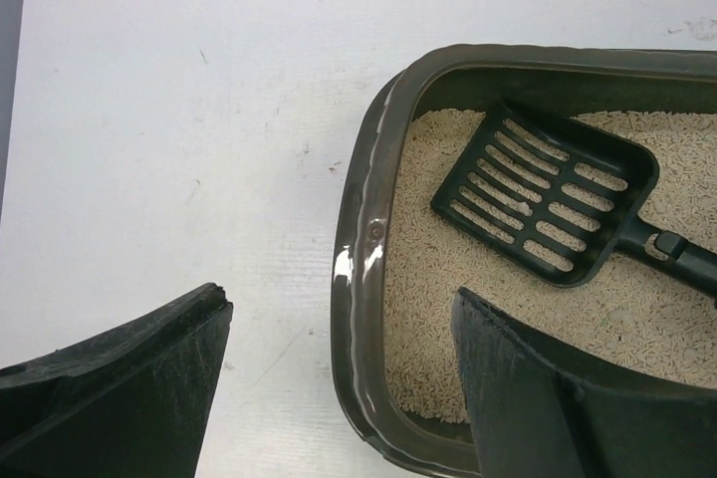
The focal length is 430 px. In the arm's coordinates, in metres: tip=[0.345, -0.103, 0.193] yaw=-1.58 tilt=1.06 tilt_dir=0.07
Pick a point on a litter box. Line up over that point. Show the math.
Litter box: at (575, 82)
Where the gripper would land: (361, 301)
Error right in the image ≈ 0.124 m
Error up in the image ≈ 0.133 m
Image right, in the arm's axes = (cos(yaw), sin(yaw)) = (cos(-1.58), sin(-1.58)) = (-0.009, -1.000)
Image up, in the arm's axes = (-sin(yaw), cos(yaw)) = (1.000, -0.009)
Move = error right * image right + error up * image up = 0.124 * (-0.009, -1.000) + 0.133 * (1.000, -0.009) = (0.132, -0.125) m
New position = tip + move = (0.345, -0.103) + (0.132, -0.125) = (0.477, -0.228) m
Distance to move = sqrt(0.132^2 + (-0.125)^2) = 0.182 m
Lined up already (within 0.02 m)? 0.182 >= 0.02, so no
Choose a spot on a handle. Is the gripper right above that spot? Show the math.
Handle: at (695, 266)
Where the gripper would land: (361, 301)
Error right in the image ≈ 0.197 m
Error up in the image ≈ 0.025 m
Image right, in the arm's axes = (cos(yaw), sin(yaw)) = (cos(-1.58), sin(-1.58)) = (-0.009, -1.000)
Image up, in the arm's axes = (-sin(yaw), cos(yaw)) = (1.000, -0.009)
Move = error right * image right + error up * image up = 0.197 * (-0.009, -1.000) + 0.025 * (1.000, -0.009) = (0.023, -0.197) m
New position = tip + move = (0.345, -0.103) + (0.023, -0.197) = (0.368, -0.300) m
Distance to move = sqrt(0.023^2 + (-0.197)^2) = 0.198 m
Lined up (within 0.02 m)? 0.198 >= 0.02, so no
